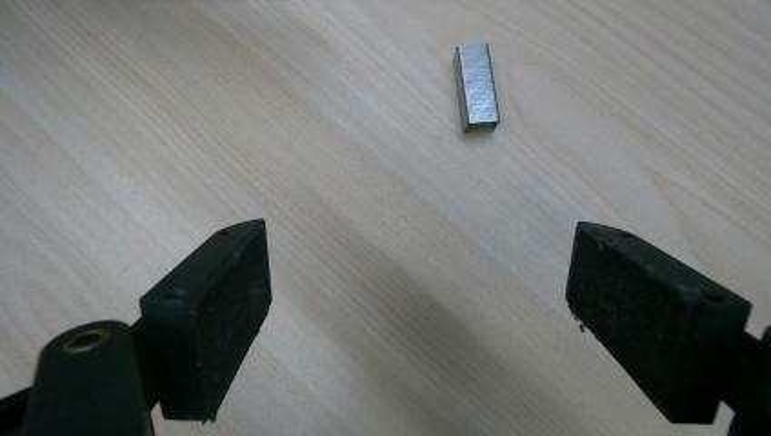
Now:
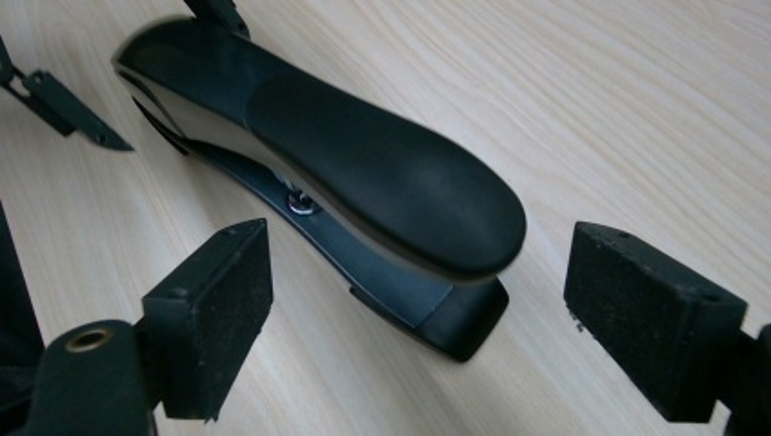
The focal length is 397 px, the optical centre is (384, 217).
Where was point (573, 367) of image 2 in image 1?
[398, 135]
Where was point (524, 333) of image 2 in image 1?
[343, 112]
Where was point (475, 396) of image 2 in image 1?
[296, 187]
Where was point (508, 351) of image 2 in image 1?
[327, 134]
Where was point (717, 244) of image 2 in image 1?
out of view
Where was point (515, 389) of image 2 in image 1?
[338, 170]
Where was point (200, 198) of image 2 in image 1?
out of view
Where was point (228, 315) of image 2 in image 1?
on the gripper
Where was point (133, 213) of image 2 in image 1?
out of view
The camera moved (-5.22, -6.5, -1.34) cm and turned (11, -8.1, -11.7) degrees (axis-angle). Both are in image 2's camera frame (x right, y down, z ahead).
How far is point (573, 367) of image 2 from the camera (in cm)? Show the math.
Match in image 1: (398, 135)
Lens distortion: small
Without the rotation = (398, 135) rotated by (-11, 8.1, 11.7) degrees = (462, 221)
Disparity in y = 221 − 367 = -146 px
Pixels from centre = 221 − 217 = 4 px
Depth = (focal length × move down − pixels from centre × move ahead) ÷ disparity = (397 × (-6.5) − 4 × (-1.34)) ÷ (-146) = (-2580.5 − (-5.36)) ÷ (-146) = -2575.14 ÷ (-146) = 17.6 cm
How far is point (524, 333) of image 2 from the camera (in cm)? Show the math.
Match in image 1: (343, 112)
Lens distortion: small
Without the rotation = (343, 112) rotated by (-11, 8.1, 11.7) degrees = (413, 190)
Disparity in y = 190 − 333 = -143 px
Pixels from centre = 190 − 217 = -27 px
Depth = (focal length × move down − pixels from centre × move ahead) ÷ disparity = (397 × (-6.5) − (-27) × (-1.34)) ÷ (-143) = (-2580.5 − 36.18) ÷ (-143) = -2616.68 ÷ (-143) = 18.3 cm
